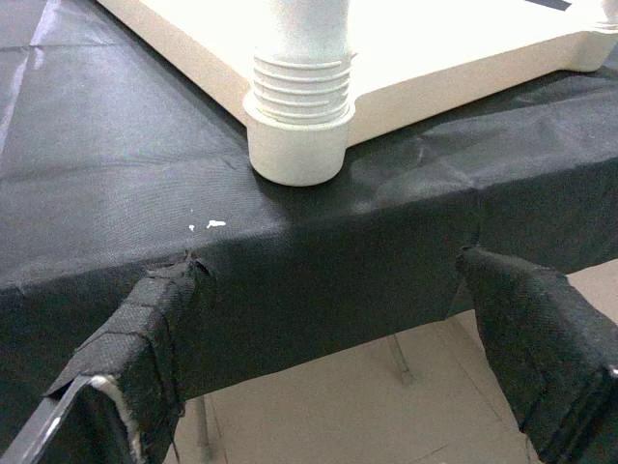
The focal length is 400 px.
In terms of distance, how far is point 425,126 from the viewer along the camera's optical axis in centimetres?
25.9

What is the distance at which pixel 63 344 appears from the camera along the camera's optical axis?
6.45 inches

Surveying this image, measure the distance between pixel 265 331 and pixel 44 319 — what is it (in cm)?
9.4

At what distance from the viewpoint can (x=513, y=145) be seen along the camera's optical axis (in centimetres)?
24.3

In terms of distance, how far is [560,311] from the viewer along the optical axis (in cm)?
6.9

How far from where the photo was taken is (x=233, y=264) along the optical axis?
172 mm

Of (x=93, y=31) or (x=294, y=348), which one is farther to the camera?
(x=93, y=31)

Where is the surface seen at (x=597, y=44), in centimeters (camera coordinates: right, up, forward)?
(24.3, 16.0, 33.2)

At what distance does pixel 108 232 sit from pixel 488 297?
6.15 inches

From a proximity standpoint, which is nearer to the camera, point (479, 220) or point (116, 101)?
point (479, 220)

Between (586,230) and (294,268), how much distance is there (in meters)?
0.208

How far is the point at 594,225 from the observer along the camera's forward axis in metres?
0.261

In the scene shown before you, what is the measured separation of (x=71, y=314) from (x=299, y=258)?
9.6cm

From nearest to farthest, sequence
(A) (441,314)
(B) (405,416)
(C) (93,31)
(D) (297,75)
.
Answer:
1. (D) (297,75)
2. (A) (441,314)
3. (C) (93,31)
4. (B) (405,416)

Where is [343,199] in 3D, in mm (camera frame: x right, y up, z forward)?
(16, 17, 198)

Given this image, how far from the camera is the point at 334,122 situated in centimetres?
18.1

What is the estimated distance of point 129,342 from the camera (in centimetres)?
6.5

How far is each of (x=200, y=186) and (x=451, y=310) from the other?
172 millimetres

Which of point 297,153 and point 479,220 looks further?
point 479,220

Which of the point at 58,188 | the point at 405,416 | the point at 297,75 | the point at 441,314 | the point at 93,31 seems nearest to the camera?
the point at 297,75

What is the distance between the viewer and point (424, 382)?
88.0cm

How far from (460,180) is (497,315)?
14.0 cm

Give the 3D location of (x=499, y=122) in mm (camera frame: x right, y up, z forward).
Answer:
(128, 75, 265)
